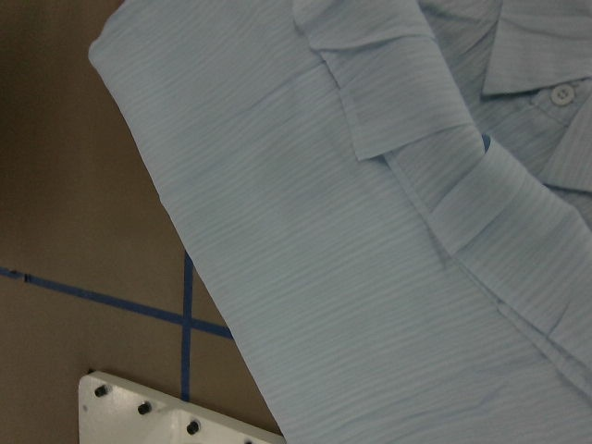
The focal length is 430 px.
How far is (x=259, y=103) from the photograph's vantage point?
0.345 meters

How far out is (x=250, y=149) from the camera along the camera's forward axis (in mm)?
353

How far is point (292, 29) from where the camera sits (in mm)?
328

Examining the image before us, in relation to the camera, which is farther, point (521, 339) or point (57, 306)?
point (57, 306)

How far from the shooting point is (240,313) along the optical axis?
36.0cm

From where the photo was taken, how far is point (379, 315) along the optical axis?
31.9 centimetres

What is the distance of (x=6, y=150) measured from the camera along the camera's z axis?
488mm

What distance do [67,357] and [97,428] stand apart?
3.33 inches

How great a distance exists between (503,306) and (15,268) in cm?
51.6

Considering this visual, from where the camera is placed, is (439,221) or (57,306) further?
(57,306)

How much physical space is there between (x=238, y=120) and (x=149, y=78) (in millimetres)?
100

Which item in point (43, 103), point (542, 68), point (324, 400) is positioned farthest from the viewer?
point (43, 103)

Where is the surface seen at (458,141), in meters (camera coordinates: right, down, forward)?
(0.107, -0.053, 0.285)

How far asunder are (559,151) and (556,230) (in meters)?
0.050

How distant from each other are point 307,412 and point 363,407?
0.154ft

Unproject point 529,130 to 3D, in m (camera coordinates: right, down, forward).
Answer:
(0.149, -0.057, 0.273)

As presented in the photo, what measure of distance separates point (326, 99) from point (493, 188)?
136 millimetres

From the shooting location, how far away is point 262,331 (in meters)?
0.354

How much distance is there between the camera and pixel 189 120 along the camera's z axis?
37.3cm

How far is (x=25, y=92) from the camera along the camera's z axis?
46.6 centimetres

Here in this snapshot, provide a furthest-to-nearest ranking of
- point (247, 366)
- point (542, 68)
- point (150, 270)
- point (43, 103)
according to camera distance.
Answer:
point (43, 103), point (150, 270), point (247, 366), point (542, 68)

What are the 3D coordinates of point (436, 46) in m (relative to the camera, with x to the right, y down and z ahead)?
(0.093, -0.117, 0.286)
